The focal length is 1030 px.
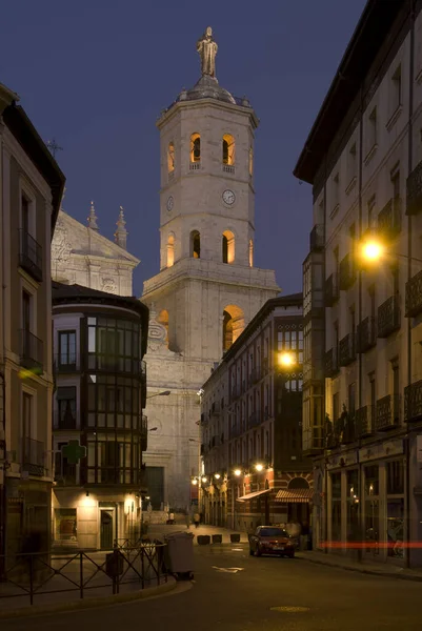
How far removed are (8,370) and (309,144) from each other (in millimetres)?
23998

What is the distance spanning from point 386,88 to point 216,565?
56.1 feet

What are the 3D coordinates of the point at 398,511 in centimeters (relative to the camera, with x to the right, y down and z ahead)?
(594, 622, 3256)

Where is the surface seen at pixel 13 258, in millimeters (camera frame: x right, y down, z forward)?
(-5262, -1525, 27312)

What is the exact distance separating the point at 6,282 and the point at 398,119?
14.2 metres

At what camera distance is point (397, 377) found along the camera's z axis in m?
33.2

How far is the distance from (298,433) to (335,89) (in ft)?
95.0

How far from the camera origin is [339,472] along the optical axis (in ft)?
139

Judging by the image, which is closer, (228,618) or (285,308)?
(228,618)

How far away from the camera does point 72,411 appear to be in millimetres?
53312

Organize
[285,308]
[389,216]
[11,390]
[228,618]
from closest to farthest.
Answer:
[228,618]
[11,390]
[389,216]
[285,308]

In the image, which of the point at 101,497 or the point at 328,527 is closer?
the point at 328,527

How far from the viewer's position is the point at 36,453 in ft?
95.7

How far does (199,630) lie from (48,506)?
15.9 meters

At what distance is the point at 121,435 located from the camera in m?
54.3

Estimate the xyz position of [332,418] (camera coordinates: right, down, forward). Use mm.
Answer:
(5112, 4334, 43375)

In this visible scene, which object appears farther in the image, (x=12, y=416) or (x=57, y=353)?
(x=57, y=353)

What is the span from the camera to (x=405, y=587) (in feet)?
77.6

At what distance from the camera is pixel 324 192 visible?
46.2m

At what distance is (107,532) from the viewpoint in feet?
172

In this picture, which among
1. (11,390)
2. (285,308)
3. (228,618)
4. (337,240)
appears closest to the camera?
(228,618)

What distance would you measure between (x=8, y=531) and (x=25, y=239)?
807 cm

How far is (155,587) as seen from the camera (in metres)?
22.5
